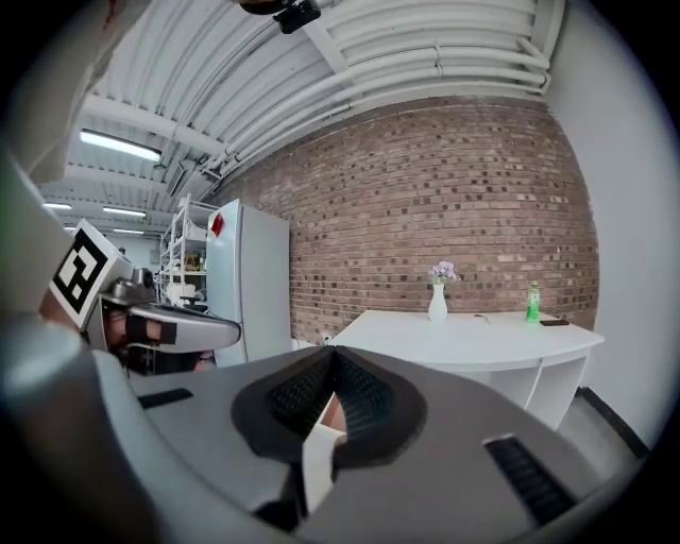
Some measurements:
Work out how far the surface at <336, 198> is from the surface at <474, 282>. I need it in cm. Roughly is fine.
Around 121 cm, point to point.
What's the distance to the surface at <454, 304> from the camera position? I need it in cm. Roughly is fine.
Approximately 90 cm.
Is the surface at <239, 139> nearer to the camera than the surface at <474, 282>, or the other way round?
The nearer one is the surface at <474, 282>.
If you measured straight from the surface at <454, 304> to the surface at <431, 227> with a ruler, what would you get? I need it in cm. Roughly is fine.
It's about 53 cm.
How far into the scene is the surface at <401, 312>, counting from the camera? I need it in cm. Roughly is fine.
About 102 cm from the camera.
